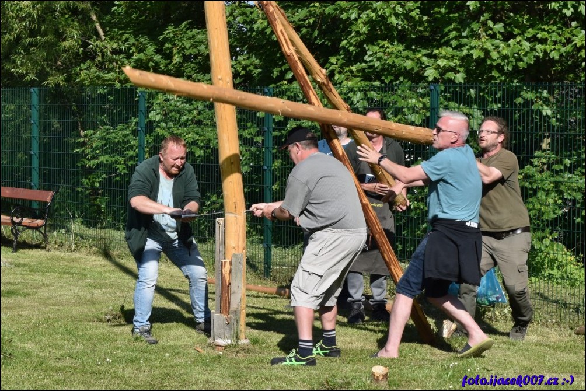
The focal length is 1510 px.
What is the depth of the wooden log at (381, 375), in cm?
1040.7
